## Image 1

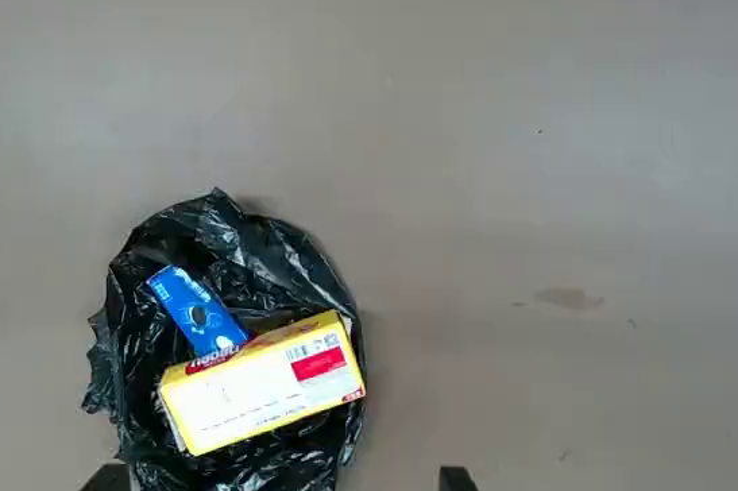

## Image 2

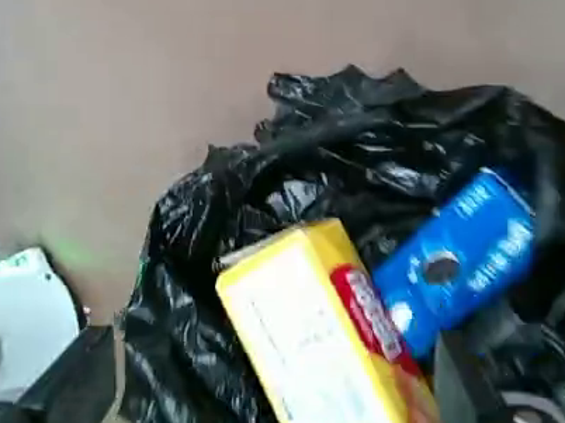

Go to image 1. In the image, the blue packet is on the left.
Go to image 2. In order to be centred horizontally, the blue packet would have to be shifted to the left.
